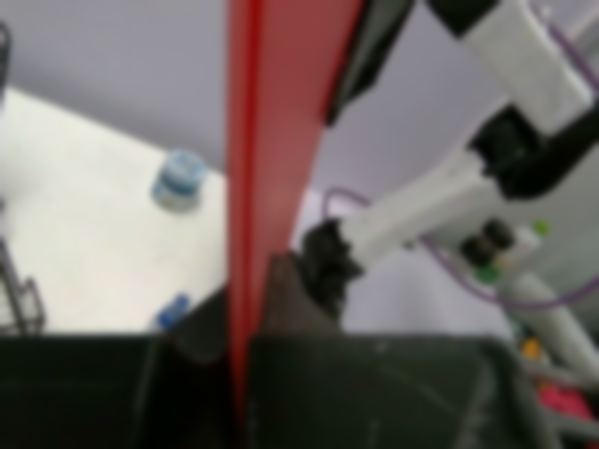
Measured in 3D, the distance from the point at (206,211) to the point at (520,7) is 50.6 cm.
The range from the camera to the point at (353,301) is 75.8 cm.
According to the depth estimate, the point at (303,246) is 61.2 cm from the camera.
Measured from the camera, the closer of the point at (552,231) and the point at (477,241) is the point at (477,241).
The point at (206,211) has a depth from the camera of 70.5 cm.
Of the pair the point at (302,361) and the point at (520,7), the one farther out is the point at (520,7).
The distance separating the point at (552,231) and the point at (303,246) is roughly 76.5 cm.
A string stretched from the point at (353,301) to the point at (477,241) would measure 34.1 cm.
